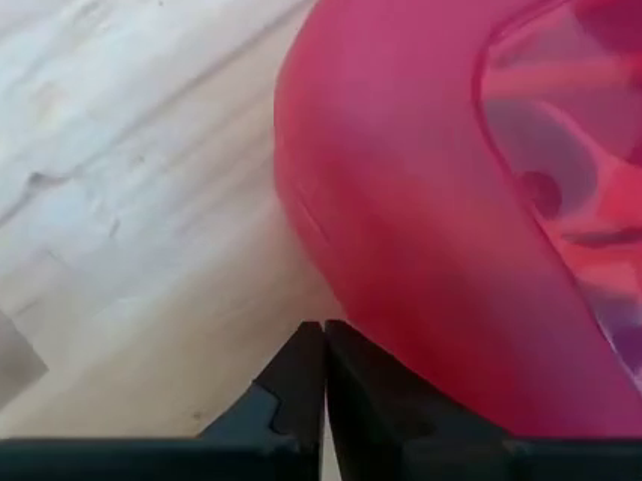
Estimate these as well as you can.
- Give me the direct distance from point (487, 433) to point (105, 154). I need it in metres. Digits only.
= 0.091
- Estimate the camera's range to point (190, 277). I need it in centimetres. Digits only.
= 10.5
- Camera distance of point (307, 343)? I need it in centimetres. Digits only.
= 9.1
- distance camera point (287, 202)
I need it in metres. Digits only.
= 0.107
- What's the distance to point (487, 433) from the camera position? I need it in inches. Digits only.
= 2.4
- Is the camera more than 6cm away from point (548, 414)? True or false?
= true
